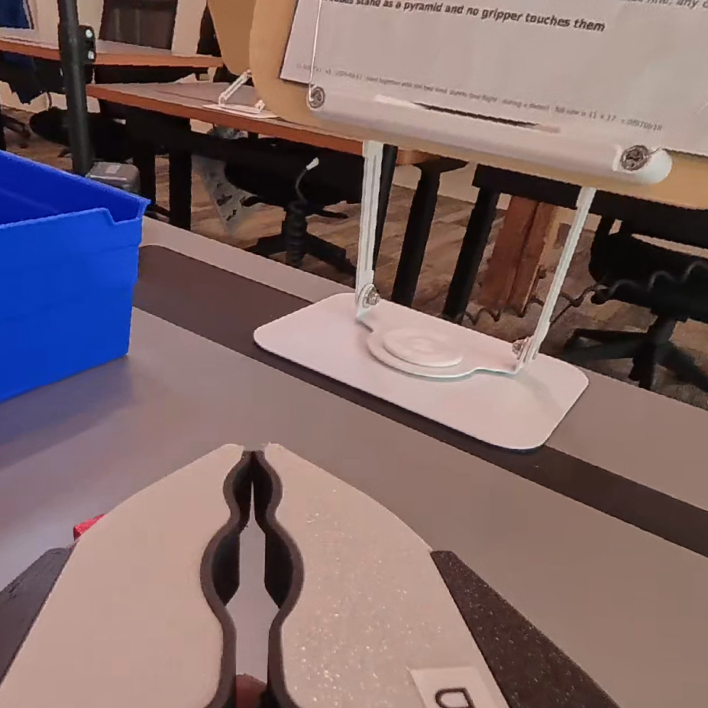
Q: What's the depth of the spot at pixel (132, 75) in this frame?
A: 253.2 centimeters
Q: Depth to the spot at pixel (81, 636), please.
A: 6.9 centimeters
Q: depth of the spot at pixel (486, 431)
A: 40.9 centimeters
